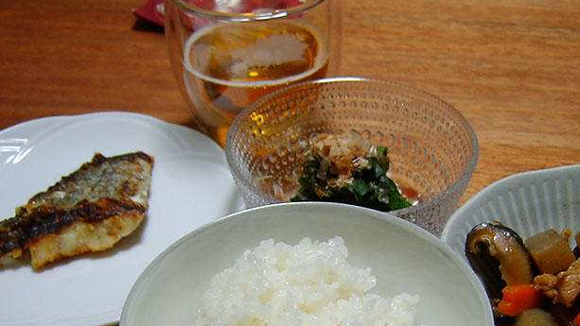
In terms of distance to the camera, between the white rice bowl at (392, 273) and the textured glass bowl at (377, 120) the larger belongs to the textured glass bowl.
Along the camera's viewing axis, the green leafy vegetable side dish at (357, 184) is 35 centimeters out.
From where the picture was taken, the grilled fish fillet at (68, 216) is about 37 centimeters away.
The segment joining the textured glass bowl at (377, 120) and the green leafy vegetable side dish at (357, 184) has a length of 6 centimeters.
